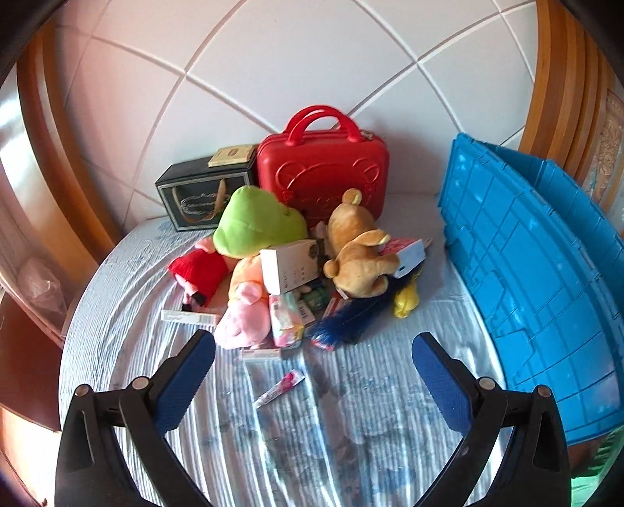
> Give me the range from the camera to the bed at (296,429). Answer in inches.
Somewhere near 12.6 inches.
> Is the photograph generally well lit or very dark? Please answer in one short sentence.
The photograph is generally well lit.
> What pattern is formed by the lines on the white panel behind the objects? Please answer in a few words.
A diagonal diamond grid
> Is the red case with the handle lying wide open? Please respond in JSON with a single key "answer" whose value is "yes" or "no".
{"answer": "no"}
